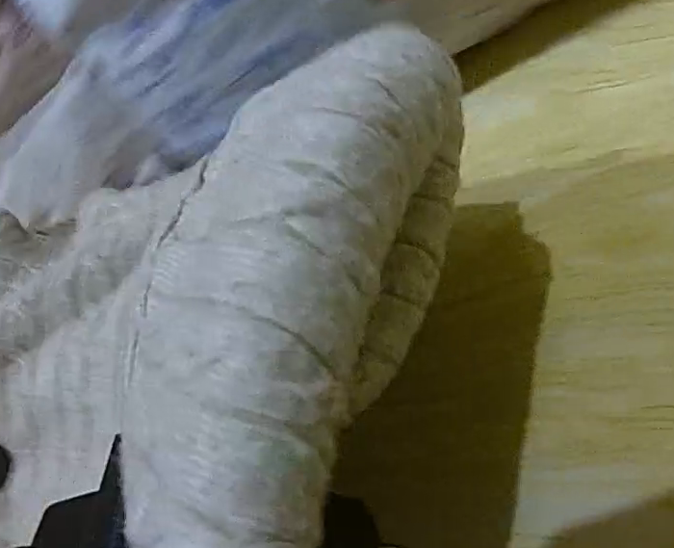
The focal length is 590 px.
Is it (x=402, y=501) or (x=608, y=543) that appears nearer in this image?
(x=608, y=543)

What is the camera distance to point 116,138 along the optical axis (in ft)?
0.919

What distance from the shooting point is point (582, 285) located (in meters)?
0.162

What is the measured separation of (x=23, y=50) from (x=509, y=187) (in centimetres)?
23.1

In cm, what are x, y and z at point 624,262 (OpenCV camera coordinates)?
(8.3, -0.4, 15.4)

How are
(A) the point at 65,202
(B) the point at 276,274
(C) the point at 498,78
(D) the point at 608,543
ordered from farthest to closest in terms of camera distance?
1. (A) the point at 65,202
2. (C) the point at 498,78
3. (D) the point at 608,543
4. (B) the point at 276,274

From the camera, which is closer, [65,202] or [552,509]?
[552,509]

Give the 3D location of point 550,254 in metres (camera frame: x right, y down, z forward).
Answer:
(0.066, -0.006, 0.173)

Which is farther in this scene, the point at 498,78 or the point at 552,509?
the point at 498,78

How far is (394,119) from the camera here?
0.105 m

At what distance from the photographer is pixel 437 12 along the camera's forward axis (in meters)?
0.180

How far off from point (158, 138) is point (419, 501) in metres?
0.187

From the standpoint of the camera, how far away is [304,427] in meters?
0.084

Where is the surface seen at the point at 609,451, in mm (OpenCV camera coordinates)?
(74, 44, 140)

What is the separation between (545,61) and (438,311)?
96 mm

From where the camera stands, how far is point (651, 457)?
13.1 cm

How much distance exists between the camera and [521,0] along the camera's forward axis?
0.177 meters

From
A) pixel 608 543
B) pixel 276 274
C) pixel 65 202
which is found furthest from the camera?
pixel 65 202

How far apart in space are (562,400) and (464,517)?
1.76 inches

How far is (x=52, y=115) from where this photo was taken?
0.271 metres

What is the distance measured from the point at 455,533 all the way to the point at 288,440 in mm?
106

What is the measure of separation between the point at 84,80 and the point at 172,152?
0.063 m

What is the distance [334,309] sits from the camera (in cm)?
9.2
